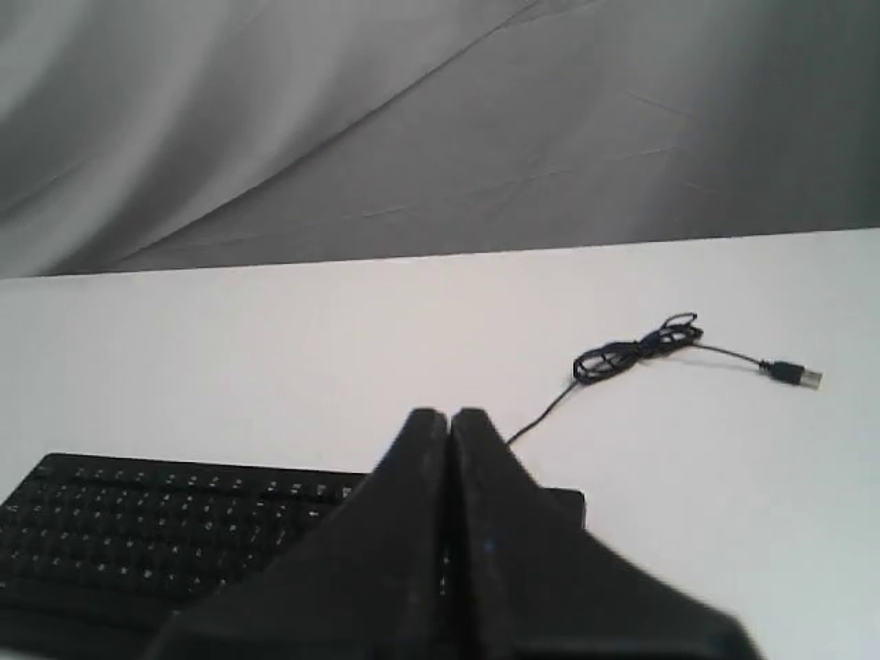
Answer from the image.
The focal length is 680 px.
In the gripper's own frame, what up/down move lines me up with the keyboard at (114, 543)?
9.6 in down
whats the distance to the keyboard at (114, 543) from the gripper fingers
Around 17.0 in
